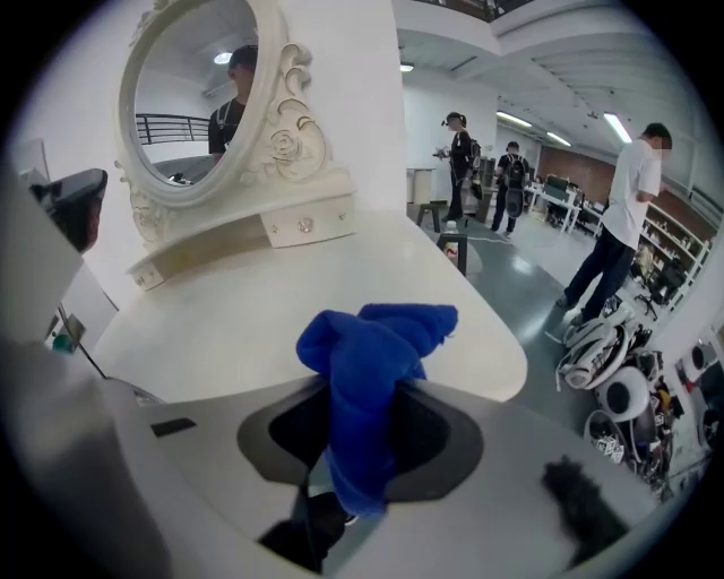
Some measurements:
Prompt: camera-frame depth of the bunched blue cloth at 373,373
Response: 80mm

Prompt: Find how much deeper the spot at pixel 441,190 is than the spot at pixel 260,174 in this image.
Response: 2657mm

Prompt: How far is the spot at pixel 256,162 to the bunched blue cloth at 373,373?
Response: 454mm

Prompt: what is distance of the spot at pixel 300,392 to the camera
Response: 73mm

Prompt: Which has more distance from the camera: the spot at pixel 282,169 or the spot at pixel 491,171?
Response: The spot at pixel 491,171

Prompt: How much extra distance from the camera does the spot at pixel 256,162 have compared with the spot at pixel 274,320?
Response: 108mm

